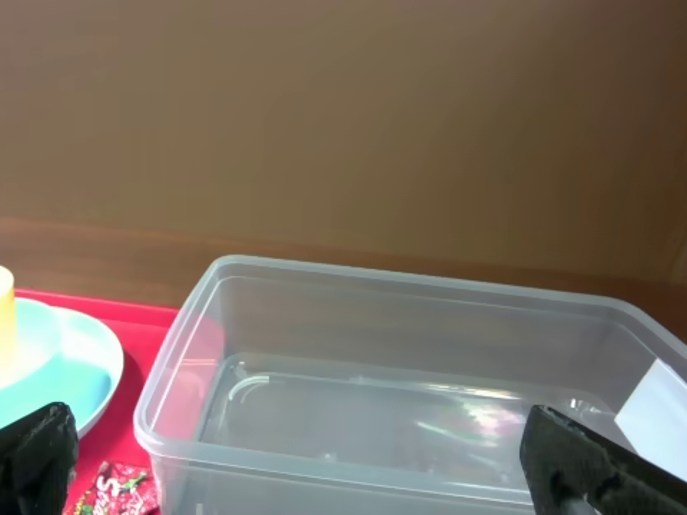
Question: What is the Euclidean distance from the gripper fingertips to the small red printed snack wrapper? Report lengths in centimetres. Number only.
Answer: 22.1

